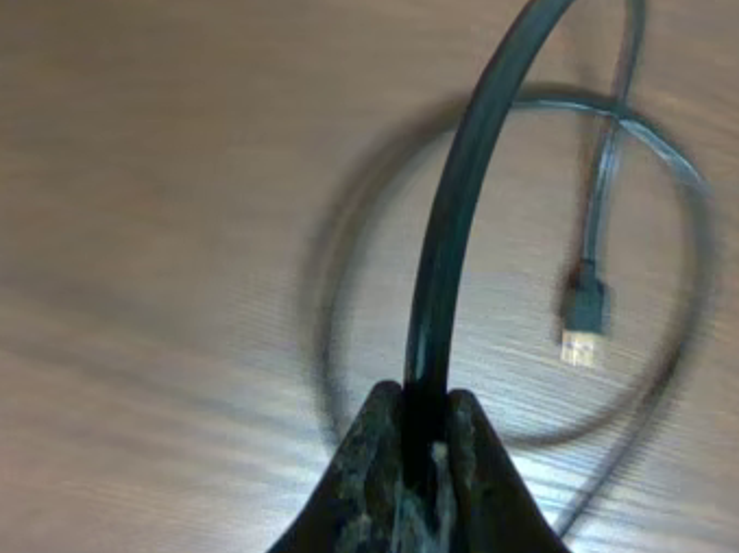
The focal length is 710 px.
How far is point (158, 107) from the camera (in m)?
0.23
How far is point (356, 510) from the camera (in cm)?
6.2
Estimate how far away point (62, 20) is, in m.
0.22
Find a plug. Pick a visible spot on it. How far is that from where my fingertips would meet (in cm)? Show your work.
Where the fingertips would meet: pixel (428, 433), depth ≈ 9.5 cm
Plug: pixel (583, 297), depth ≈ 27.3 cm
Ahead = object depth - fingertip depth = 27.3 - 9.5 = 17.8 cm
Right of the fingertips ≈ 5.9 cm
Down from the fingertips ≈ 1.3 cm
Distance = sqrt(ahead^2 + right^2 + down^2) = sqrt(17.8^2 + 5.9^2 + 1.3^2) = 18.8 cm
